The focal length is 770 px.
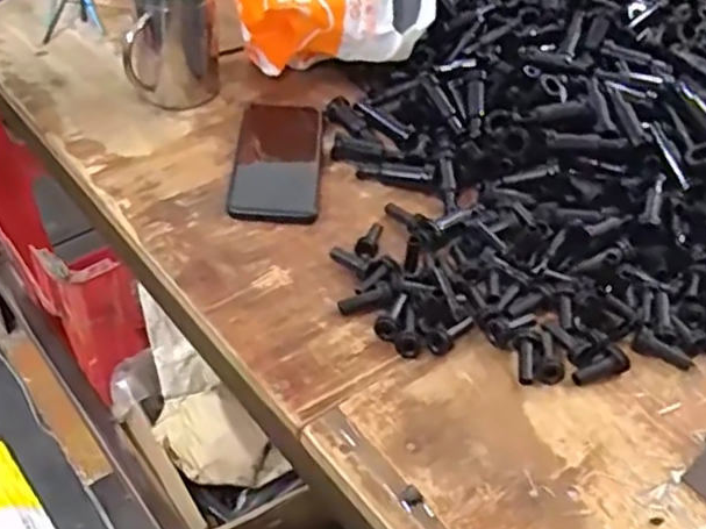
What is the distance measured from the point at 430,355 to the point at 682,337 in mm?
172

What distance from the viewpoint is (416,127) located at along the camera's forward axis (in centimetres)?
70.6

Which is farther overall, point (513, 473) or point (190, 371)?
point (190, 371)

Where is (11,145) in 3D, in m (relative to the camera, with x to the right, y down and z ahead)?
(-0.554, -0.192, 1.182)

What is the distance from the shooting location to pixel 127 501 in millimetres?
1191

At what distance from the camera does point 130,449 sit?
1074 millimetres

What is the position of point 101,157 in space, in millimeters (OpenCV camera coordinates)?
(-220, -93, 647)

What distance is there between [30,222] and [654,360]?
113.2cm

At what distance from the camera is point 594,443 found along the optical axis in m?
0.503

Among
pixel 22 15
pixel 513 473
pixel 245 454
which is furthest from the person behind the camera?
pixel 245 454

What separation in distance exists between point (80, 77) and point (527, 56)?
0.431 metres

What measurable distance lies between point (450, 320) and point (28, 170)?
959 mm

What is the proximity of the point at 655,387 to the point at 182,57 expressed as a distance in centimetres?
48.4

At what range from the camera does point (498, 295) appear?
1.864ft

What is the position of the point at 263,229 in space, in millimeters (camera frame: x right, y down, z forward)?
(-72, -28, 606)

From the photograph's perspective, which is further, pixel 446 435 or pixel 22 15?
pixel 22 15

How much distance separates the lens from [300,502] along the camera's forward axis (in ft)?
3.266

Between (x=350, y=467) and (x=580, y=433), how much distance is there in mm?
149

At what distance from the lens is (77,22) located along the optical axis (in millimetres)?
802

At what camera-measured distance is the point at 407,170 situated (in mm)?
655

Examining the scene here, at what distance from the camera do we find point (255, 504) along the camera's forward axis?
39.93 inches

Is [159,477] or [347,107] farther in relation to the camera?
[159,477]

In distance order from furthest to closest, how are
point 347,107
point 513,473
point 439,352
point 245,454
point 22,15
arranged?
point 245,454 > point 22,15 > point 347,107 > point 439,352 > point 513,473
